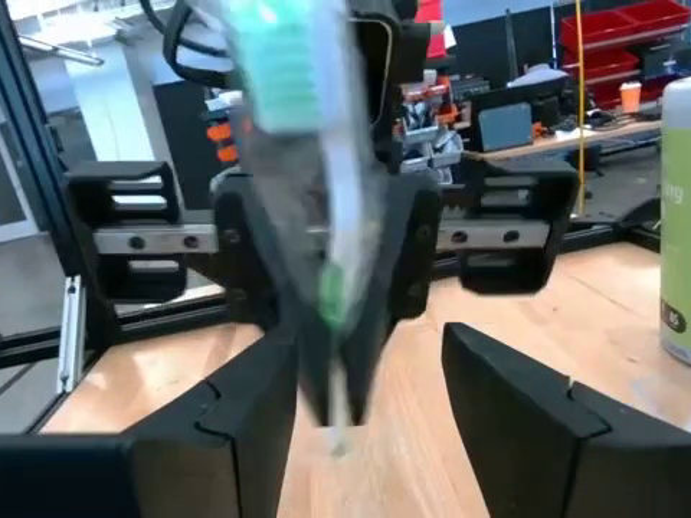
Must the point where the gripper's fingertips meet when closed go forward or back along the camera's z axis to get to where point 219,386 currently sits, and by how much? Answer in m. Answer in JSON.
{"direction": "back", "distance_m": 0.038}

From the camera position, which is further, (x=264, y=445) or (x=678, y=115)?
(x=678, y=115)

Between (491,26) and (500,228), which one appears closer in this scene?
(500,228)

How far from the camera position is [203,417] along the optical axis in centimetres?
6.2

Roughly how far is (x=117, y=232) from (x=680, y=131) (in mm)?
362

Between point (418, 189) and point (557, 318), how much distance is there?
1.275 ft

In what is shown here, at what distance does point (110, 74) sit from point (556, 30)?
13.455 ft

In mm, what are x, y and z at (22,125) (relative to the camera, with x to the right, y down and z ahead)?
(-386, -159, 534)

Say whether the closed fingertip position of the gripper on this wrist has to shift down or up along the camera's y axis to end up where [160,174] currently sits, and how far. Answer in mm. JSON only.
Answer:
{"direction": "up", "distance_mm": 50}

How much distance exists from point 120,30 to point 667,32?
4.683 m

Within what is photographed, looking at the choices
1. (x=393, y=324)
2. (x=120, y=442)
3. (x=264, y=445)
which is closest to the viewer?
(x=120, y=442)

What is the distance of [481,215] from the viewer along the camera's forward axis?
18.7cm

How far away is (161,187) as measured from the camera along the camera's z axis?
0.565 ft

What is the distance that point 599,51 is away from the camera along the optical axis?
3726mm

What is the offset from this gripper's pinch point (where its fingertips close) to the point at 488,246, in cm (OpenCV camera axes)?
(5.1, -2.4, 7.7)

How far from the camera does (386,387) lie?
0.419 meters

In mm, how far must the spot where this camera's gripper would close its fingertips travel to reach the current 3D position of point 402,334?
407

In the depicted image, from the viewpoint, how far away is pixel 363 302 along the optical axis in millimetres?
128

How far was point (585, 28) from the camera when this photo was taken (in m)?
3.773

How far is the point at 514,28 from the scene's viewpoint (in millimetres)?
4061

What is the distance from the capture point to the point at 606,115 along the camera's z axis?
7.812 feet

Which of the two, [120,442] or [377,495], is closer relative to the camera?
[120,442]

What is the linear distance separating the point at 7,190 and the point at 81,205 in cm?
524.6

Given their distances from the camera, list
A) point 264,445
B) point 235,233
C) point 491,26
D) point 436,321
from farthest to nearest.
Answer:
point 491,26 > point 436,321 > point 235,233 > point 264,445

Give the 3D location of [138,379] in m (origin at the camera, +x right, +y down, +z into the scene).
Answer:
(-0.236, 0.137, 0.518)

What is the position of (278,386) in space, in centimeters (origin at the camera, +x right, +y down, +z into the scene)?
(-1.2, 2.2, 8.1)
